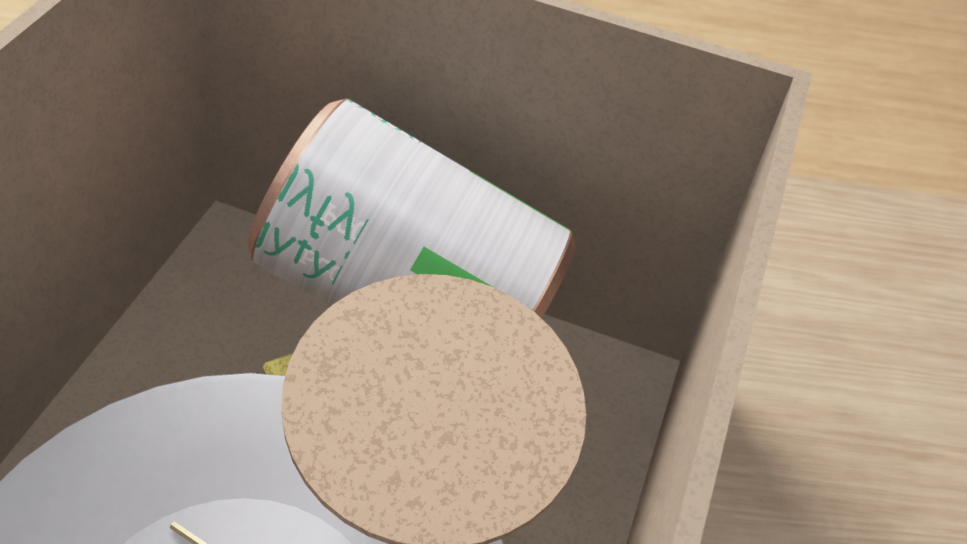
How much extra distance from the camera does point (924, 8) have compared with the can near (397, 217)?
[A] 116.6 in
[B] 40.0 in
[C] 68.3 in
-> [C]
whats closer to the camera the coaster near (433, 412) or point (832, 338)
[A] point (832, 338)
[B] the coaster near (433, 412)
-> [B]
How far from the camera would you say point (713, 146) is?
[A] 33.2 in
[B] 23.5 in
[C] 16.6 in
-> [C]
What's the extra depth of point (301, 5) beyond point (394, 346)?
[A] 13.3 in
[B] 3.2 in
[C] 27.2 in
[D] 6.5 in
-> [B]
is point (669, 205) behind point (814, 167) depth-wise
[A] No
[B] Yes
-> [A]
